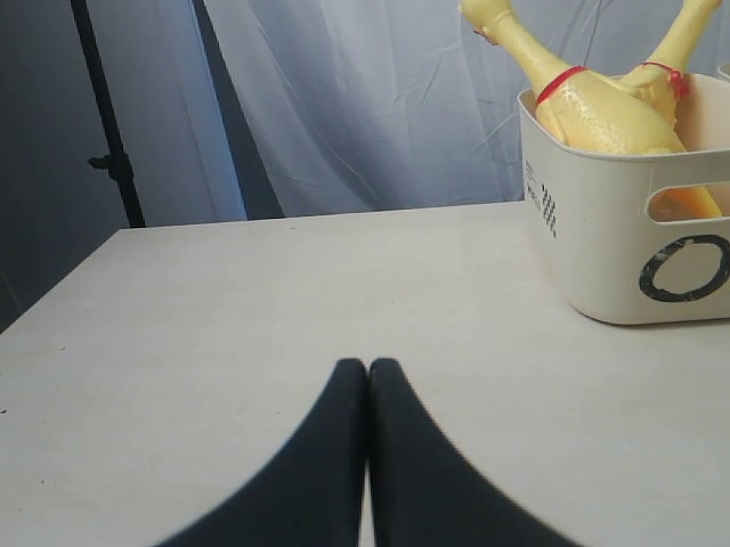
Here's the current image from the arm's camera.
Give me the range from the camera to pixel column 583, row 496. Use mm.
Roughly 316 mm from the viewpoint.

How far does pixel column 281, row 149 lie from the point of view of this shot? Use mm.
It's 978 mm away.

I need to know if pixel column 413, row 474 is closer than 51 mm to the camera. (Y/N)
N

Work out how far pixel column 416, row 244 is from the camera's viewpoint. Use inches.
Close to 24.0 in.

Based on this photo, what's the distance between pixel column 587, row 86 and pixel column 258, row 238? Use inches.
Around 15.6 in.

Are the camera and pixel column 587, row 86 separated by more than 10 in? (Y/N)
Y

